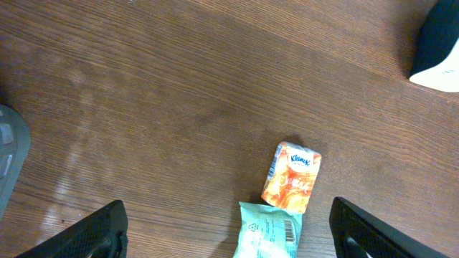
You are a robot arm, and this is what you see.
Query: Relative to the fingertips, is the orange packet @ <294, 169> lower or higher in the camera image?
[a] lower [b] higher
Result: b
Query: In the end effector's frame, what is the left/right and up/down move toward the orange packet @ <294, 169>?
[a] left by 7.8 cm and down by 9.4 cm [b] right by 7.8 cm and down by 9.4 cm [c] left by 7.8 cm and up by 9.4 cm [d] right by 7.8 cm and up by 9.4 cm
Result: b
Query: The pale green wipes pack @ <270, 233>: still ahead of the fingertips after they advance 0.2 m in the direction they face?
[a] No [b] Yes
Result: a
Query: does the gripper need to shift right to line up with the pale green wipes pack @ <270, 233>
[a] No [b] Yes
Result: b
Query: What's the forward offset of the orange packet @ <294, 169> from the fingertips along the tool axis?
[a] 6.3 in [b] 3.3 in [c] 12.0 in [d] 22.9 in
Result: a
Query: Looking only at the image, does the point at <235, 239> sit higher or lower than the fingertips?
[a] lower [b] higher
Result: a
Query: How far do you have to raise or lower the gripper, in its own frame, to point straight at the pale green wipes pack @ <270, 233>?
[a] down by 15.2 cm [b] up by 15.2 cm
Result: a
